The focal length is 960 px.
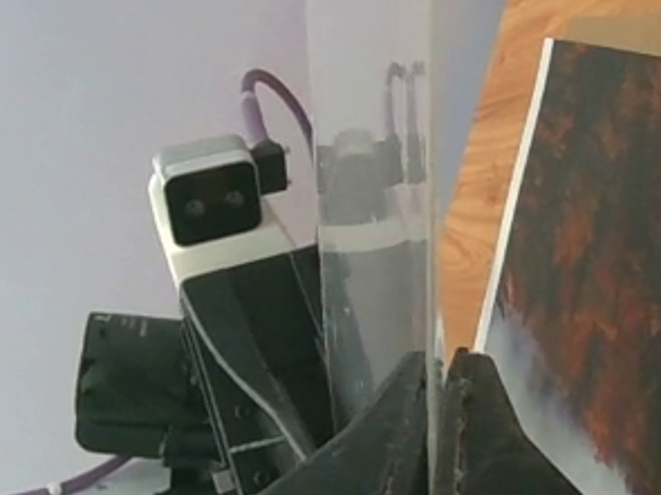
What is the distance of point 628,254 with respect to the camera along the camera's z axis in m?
0.462

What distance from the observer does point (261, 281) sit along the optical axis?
0.419 m

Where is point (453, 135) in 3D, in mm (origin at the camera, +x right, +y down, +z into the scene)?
(124, -110, 942)

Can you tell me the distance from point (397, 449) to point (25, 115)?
835 mm

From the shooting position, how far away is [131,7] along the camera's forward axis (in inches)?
35.10

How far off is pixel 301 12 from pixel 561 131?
417 millimetres

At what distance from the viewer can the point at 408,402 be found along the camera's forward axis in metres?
0.119

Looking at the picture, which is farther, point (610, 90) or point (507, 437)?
point (610, 90)

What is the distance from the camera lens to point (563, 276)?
537mm

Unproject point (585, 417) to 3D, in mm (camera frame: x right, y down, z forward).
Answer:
(133, 89, 486)

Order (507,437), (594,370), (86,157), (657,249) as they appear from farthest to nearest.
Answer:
1. (86,157)
2. (594,370)
3. (657,249)
4. (507,437)

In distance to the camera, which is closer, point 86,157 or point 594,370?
point 594,370

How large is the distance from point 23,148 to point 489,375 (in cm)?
81.2

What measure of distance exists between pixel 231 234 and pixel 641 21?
0.236 m

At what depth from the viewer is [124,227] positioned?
902 mm

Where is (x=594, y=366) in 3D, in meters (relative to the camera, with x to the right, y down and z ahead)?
(0.138, 0.062, 0.485)

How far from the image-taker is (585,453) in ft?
1.576

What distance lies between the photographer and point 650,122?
1.499 ft

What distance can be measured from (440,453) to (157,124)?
828 mm

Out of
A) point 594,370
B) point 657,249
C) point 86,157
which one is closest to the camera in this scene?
point 657,249

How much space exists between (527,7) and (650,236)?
0.445m

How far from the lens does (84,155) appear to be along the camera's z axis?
0.892 m

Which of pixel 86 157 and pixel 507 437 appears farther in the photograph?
pixel 86 157
